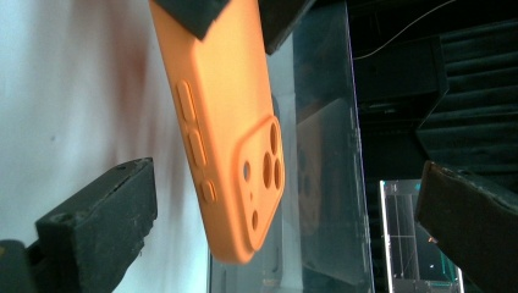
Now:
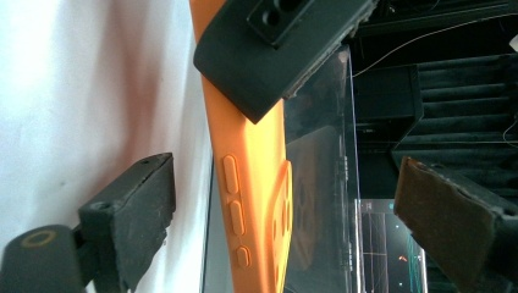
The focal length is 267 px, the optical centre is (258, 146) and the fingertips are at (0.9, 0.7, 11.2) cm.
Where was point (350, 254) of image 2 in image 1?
[366, 227]
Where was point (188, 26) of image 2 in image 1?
out of view
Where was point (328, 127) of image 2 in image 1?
[338, 100]
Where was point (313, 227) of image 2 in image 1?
[318, 193]
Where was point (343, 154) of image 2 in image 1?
[356, 126]
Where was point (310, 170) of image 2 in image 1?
[315, 139]
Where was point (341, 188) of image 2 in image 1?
[354, 161]
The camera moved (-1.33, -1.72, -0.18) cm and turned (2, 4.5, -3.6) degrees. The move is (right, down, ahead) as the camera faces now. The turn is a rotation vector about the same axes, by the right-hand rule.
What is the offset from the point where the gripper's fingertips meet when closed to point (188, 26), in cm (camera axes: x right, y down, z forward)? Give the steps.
Same point in image 1: out of view, so can't triangulate
Depth ≈ 17.0 cm
Right of the camera = (x − centre x) × depth / focal length = (188 − 258) × 17.0 / 267 = -4.5 cm
Down from the camera = (y − centre y) × depth / focal length = (26 − 146) × 17.0 / 267 = -7.6 cm
From the fingertips = (right, down, depth) − fingertips = (-4.5, -7.6, 17.0) − (0.9, 0.7, 11.2) = (-5.4, -8.3, 5.8) cm
Is that point where the fingertips would close? no
